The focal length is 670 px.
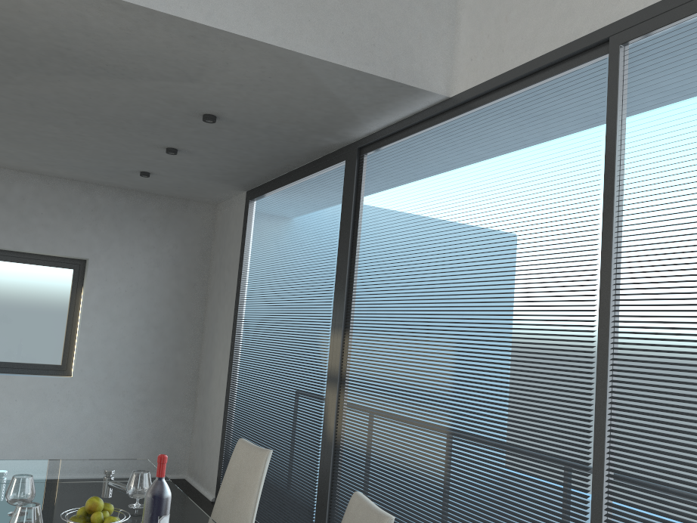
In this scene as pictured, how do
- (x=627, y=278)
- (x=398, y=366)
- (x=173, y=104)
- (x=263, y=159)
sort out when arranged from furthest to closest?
(x=263, y=159)
(x=173, y=104)
(x=398, y=366)
(x=627, y=278)

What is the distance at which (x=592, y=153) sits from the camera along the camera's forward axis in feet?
8.35

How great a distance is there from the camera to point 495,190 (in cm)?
301

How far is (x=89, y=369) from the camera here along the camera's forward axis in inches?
241

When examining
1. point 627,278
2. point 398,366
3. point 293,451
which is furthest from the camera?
point 293,451

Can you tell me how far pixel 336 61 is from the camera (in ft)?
10.1

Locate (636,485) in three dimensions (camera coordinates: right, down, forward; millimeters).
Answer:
(925, 721, 2172)

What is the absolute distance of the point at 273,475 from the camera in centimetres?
472

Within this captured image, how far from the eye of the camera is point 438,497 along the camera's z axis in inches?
120

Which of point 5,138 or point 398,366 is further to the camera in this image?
point 5,138

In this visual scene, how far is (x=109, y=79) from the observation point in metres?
3.50

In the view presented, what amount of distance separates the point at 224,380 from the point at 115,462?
8.15 feet

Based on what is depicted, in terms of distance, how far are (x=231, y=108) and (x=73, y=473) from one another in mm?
2077

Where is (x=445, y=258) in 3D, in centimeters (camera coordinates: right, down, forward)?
(47, -1, 328)

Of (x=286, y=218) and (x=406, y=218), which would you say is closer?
(x=406, y=218)

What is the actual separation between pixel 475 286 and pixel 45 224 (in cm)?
447

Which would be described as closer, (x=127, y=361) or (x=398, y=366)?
(x=398, y=366)

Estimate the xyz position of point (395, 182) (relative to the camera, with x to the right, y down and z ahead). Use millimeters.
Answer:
(266, -446, 3789)

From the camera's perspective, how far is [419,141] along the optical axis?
11.9ft

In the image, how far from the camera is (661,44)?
231 cm

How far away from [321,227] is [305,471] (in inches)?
62.9

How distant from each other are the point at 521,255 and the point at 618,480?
0.97 m

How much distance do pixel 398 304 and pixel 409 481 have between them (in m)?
0.90
